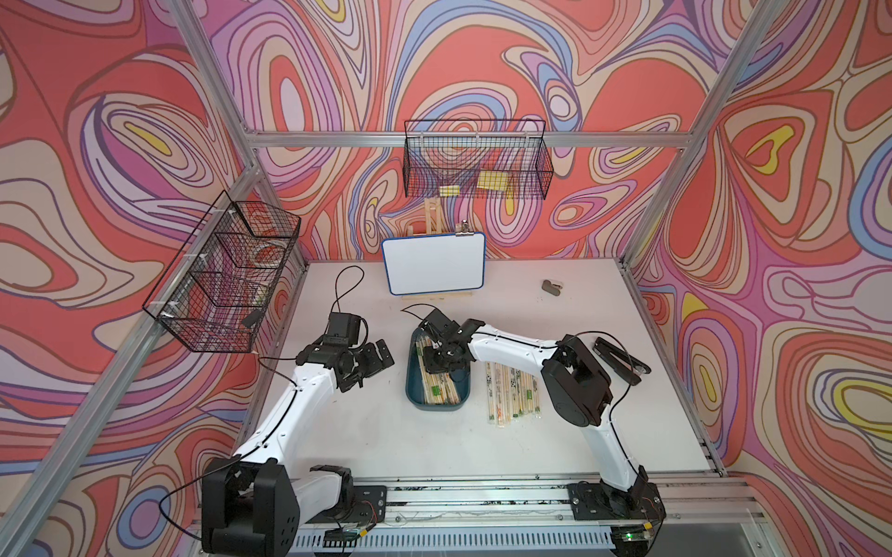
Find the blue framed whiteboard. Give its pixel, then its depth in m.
(418, 270), 1.046 m
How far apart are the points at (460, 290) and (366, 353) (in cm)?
42.9
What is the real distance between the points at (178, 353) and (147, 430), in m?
0.150
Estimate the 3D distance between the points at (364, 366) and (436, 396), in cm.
24.8
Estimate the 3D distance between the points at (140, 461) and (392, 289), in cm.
67.2
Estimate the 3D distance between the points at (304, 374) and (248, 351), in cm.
23.3
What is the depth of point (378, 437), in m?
0.851
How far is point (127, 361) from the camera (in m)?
0.561
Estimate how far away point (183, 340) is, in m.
0.666
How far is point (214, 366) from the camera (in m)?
0.820
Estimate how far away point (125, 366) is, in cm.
55.6
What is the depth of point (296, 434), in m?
0.469
